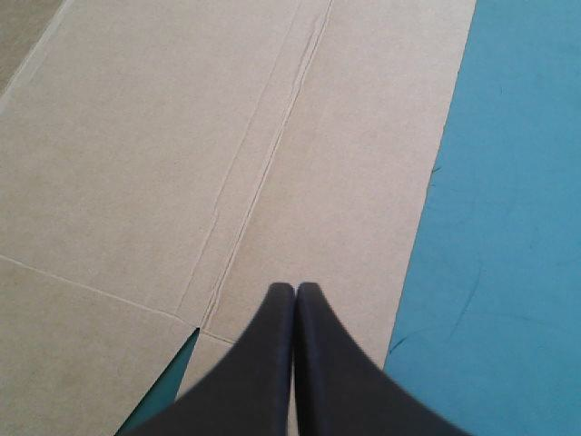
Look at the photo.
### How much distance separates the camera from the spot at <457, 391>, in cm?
22.6

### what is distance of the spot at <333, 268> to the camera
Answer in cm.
25.4

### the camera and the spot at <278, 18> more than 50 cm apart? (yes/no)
no

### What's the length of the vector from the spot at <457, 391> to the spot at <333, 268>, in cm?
8.6

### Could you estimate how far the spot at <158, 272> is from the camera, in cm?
26.0

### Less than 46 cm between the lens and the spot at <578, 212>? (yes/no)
yes

